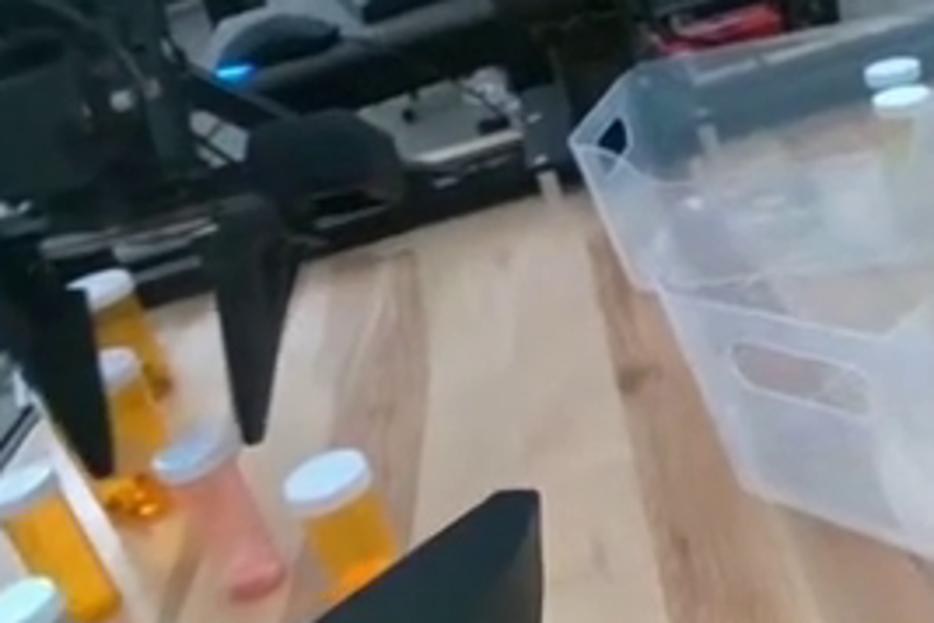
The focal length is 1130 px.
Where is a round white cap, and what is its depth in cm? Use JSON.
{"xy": [334, 477], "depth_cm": 36.0}
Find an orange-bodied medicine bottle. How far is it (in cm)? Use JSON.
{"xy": [22, 502], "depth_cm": 42.4}
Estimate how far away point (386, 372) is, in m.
0.577
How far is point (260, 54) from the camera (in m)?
1.113
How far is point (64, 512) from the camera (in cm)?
43.8
